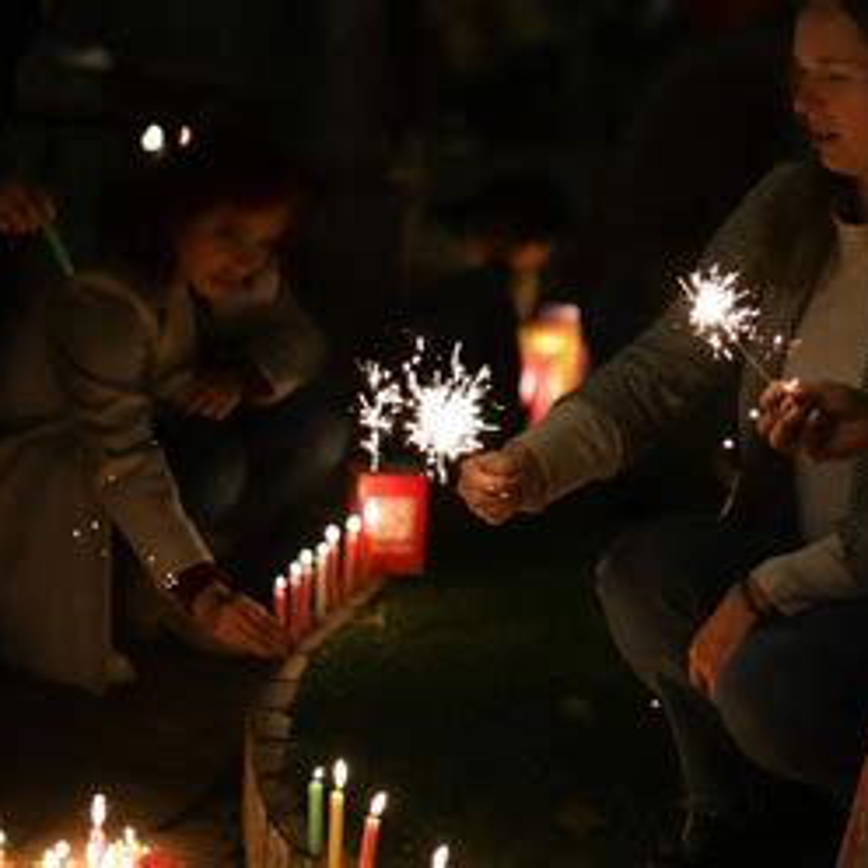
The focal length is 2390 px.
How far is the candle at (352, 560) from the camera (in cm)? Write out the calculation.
Endpoints: (353, 513), (352, 596)
True size ≈ 23.0 cm
Size in the image = √((353 − 352)² + (596 − 513)²) = 83 px
Distance = focal length × true size ÷ size in the image = 2390 × 23.0 ÷ 83 = 662.3 cm
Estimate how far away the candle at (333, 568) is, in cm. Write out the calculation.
Endpoints: (334, 523), (335, 608)
True size ≈ 23.7 cm
Size in the image = √((335 − 334)² + (608 − 523)²) = 85 px
Distance = focal length × true size ÷ size in the image = 2390 × 23.7 ÷ 85 = 666.4 cm
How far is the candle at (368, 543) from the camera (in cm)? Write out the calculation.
Endpoints: (369, 500), (374, 578)
True size ≈ 21.9 cm
Size in the image = √((374 − 369)² + (578 − 500)²) = 78 px
Distance = focal length × true size ÷ size in the image = 2390 × 21.9 ÷ 78 = 671.0 cm
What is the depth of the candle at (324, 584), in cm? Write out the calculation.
Endpoints: (325, 542), (322, 618)
True size ≈ 20.4 cm
Size in the image = √((325 − 322)² + (618 − 542)²) = 76 px
Distance = focal length × true size ÷ size in the image = 2390 × 20.4 ÷ 76 = 641.5 cm
